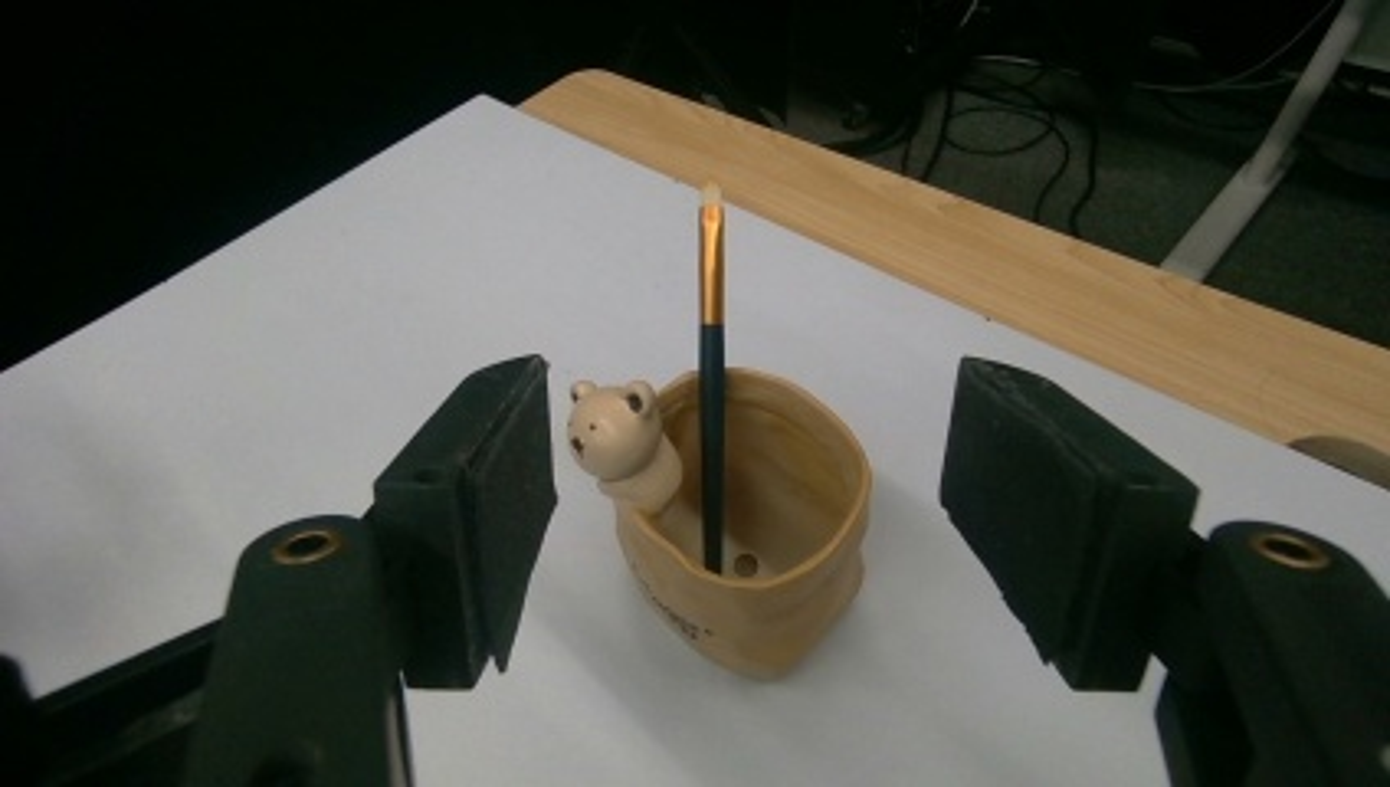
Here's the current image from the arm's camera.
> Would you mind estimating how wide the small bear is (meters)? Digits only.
0.029
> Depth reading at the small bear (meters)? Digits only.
0.193
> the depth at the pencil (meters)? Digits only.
0.211
